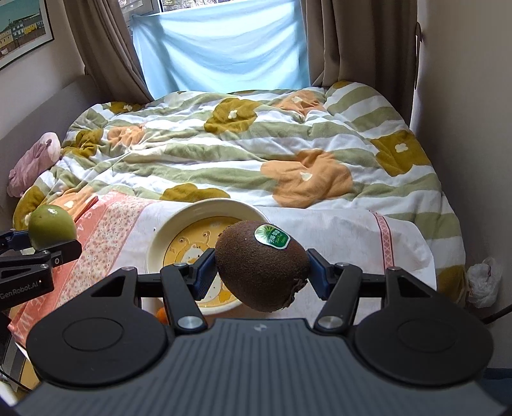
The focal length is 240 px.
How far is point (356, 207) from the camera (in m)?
0.61
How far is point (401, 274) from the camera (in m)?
0.08
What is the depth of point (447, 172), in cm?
80.4
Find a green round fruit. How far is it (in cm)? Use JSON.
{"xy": [57, 221], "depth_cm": 15.7}
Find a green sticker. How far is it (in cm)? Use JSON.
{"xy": [267, 234], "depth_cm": 12.4}
